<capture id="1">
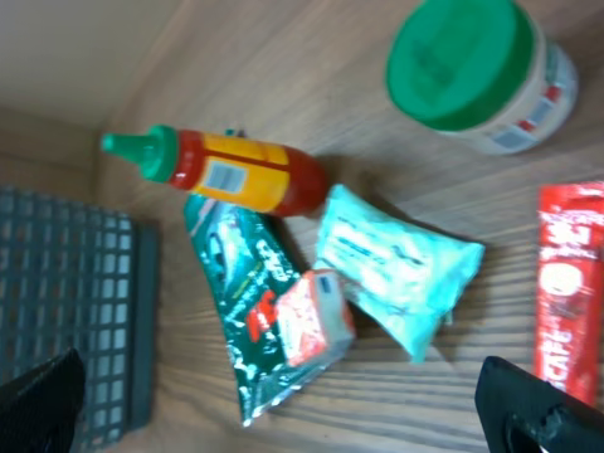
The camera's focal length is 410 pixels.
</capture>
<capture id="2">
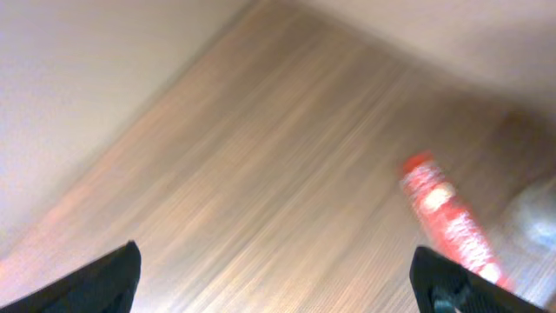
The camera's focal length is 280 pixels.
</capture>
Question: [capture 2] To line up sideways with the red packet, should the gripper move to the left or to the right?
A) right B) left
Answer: A

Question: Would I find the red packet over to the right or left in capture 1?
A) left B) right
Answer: B

